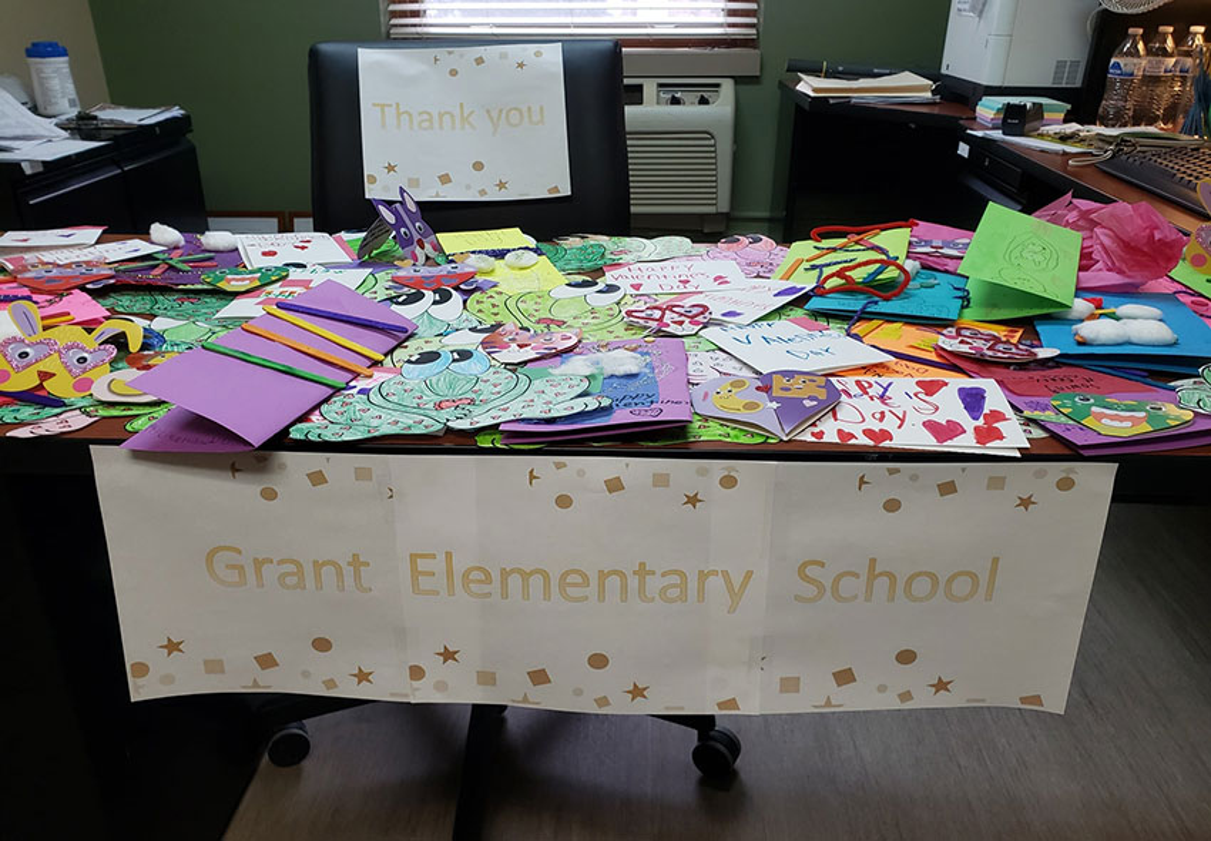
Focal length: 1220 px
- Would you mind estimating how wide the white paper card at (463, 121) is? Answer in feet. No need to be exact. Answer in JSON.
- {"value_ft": 1}
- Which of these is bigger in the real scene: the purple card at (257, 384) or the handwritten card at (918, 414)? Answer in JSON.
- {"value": "purple card"}
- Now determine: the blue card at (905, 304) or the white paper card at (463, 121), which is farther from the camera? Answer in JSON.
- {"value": "white paper card"}
